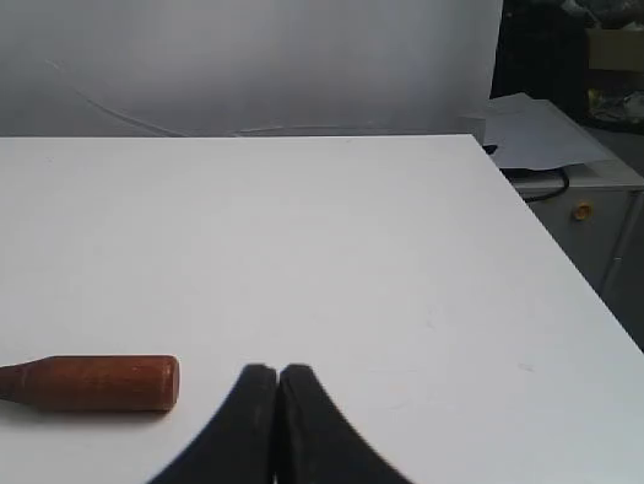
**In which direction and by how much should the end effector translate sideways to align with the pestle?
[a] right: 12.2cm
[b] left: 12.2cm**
b

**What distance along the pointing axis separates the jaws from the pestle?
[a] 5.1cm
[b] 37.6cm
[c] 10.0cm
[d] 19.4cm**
d

